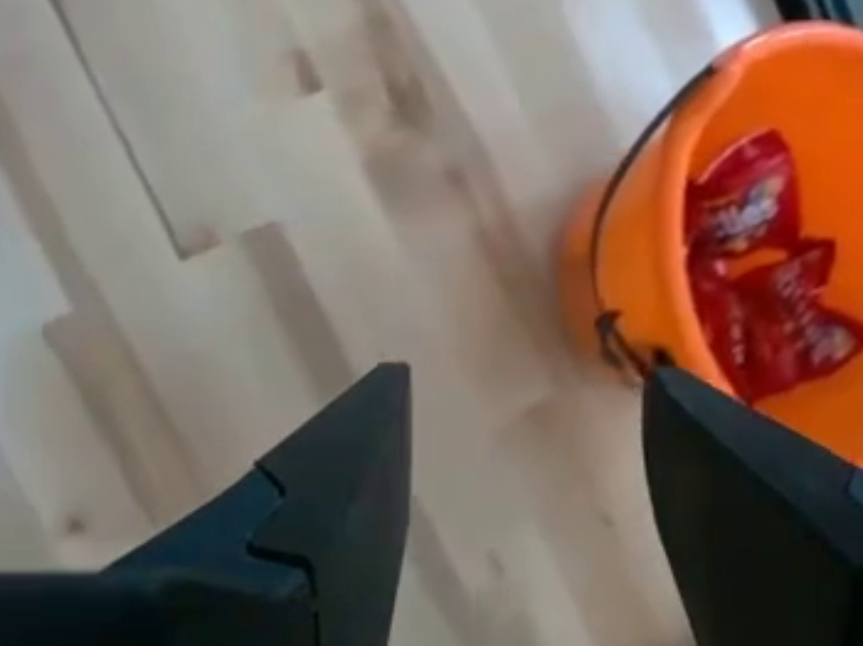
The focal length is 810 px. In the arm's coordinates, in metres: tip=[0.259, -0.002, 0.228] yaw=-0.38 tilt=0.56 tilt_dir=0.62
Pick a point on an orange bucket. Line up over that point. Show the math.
Orange bucket: at (809, 242)
Where the gripper would land: (309, 376)
Gap right in the picture ≈ 0.223 m
Gap up in the picture ≈ 0.062 m
Picture right, in the arm's axes = (cos(yaw), sin(yaw)) = (cos(-0.38), sin(-0.38)) = (0.929, -0.371)
Picture up, in the arm's axes = (-sin(yaw), cos(yaw)) = (0.371, 0.929)
Move = gap right × picture right + gap up × picture up = 0.223 × (0.929, -0.371) + 0.062 × (0.371, 0.929) = (0.230, -0.025) m
Goal = tip + move = (0.259, -0.002) + (0.230, -0.025) = (0.489, -0.027) m
Distance to move = √(0.230² + (-0.025)²) = 0.231 m
Lined up before moving (within 0.02 m)? 0.231 ≥ 0.02, so no
